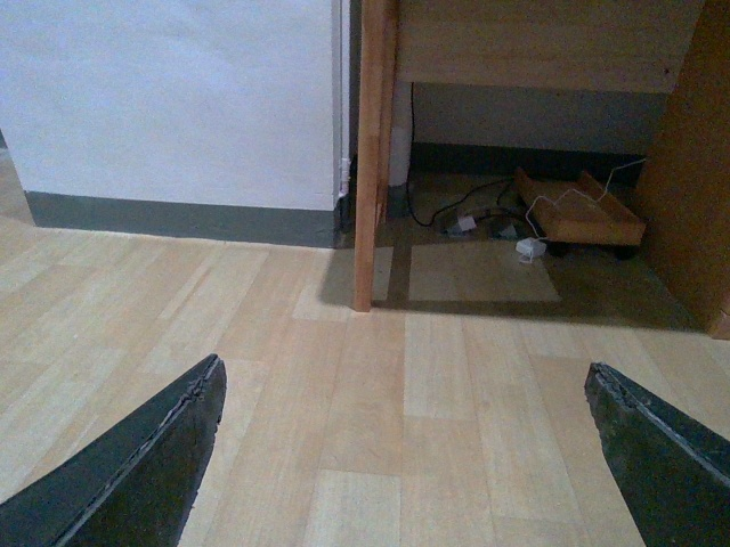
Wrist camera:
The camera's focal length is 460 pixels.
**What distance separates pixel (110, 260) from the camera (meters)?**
1.114 meters

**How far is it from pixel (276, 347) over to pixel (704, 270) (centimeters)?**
92.8 centimeters

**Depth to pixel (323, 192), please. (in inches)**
41.0 inches

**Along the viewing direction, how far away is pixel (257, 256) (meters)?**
1.152 meters

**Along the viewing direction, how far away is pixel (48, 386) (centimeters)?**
77.1 centimeters

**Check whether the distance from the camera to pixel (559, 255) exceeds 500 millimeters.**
Yes

